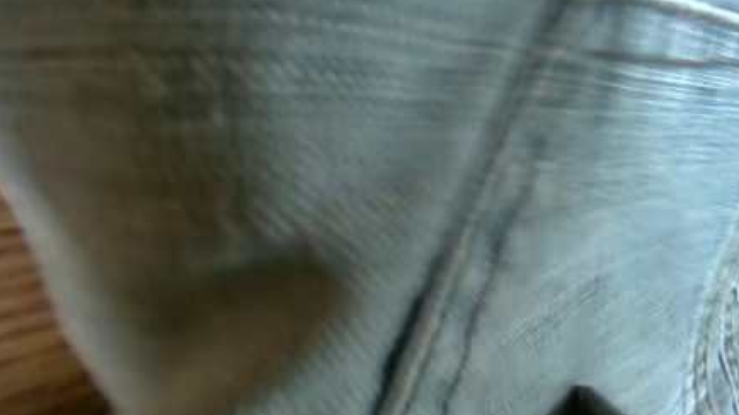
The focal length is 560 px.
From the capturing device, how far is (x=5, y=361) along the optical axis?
7.6 centimetres

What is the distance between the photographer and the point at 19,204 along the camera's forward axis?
0.074 metres

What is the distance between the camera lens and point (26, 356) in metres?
0.078

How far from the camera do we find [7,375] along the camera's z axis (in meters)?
0.076

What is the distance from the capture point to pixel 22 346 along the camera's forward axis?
7.7 cm

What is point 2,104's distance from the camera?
0.069 m
